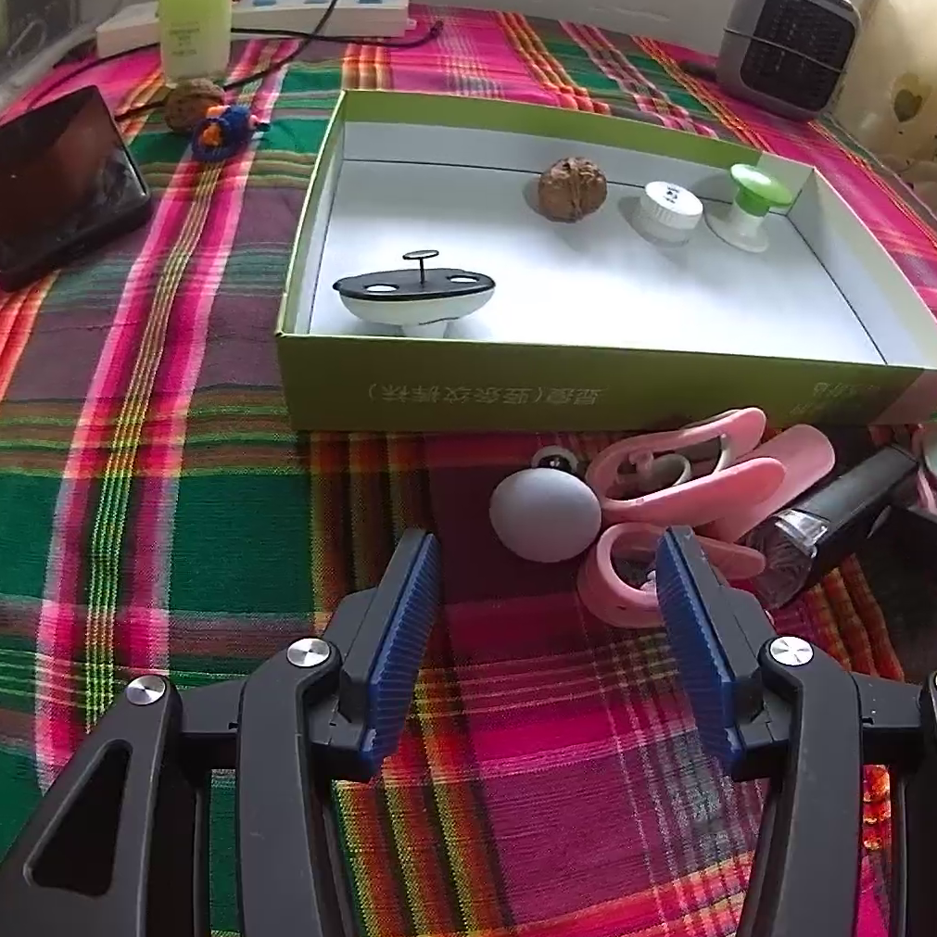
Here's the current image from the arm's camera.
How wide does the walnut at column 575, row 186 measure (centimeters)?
approximately 2.9 cm

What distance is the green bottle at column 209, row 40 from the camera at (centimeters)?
approximately 24.1 cm

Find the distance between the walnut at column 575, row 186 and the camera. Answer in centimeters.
approximately 21.4 cm

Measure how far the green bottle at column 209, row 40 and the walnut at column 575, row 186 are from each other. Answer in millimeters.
approximately 244 mm

